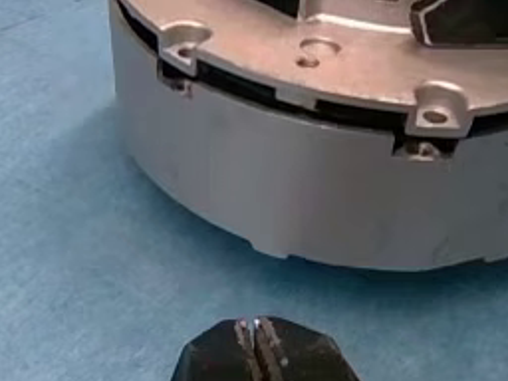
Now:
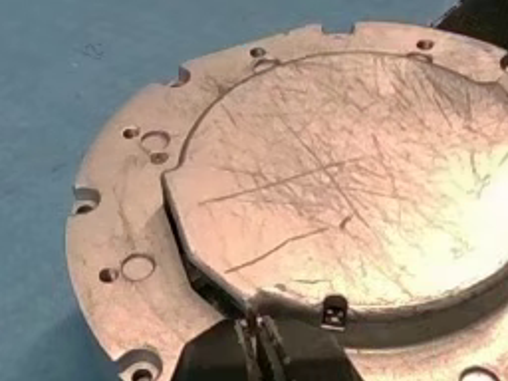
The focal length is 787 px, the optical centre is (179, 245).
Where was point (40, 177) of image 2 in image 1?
[64, 5]
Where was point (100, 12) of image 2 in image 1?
out of view
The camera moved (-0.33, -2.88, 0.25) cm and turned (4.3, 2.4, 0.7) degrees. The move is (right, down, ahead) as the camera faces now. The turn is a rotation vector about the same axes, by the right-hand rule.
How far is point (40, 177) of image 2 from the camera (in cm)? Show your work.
In image 1: (64, 5)
Lens distortion: small
Corrected for the turn = (64, 5) rotated by (-4.3, -2.4, -0.7) degrees = (30, 68)
Shift in y = 68 − 177 = -109 px
Pixels from centre = 68 − 245 = -177 px
Depth = (focal length × move down − pixels from centre × move ahead) ÷ shift = (787 × (-2.88) − (-177) × 0.25) ÷ (-109) = (-2266.56 − (-44.25)) ÷ (-109) = -2222.31 ÷ (-109) = 20.4 cm
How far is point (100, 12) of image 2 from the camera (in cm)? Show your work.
In image 1: out of view, so can't triangulate
Depth by eye ≈ 28.4 cm
